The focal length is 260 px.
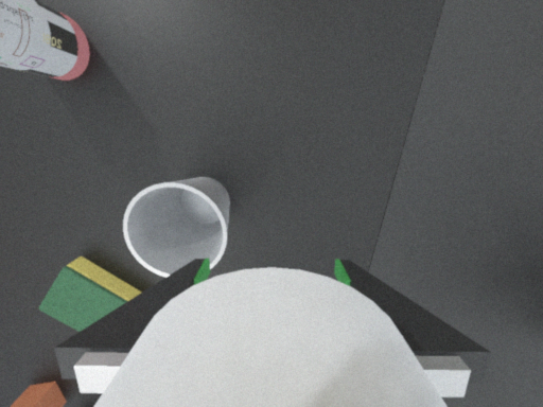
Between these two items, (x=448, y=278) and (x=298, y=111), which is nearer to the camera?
(x=298, y=111)

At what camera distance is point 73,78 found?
0.829ft

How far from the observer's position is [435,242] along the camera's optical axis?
1.13m

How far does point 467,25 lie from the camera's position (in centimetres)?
90.2

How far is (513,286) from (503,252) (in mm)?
197

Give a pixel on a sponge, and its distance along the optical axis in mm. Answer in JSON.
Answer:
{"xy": [85, 295], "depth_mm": 288}

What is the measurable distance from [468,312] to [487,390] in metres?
0.54

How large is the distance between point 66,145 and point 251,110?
199mm

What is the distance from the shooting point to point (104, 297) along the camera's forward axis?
0.947 feet

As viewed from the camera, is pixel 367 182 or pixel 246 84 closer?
pixel 246 84

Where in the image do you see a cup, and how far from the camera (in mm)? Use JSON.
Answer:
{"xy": [177, 224], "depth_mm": 266}

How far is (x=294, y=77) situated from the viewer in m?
0.25

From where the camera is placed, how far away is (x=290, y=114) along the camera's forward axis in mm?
261

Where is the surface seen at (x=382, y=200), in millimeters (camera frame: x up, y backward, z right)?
(3, -286, 124)

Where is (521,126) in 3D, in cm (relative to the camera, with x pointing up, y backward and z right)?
(29.8, -99.5, 96.9)

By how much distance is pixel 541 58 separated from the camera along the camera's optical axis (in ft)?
3.05

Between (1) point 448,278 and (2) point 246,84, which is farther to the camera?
(1) point 448,278

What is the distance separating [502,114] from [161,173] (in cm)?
126.4

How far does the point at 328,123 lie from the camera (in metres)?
0.26
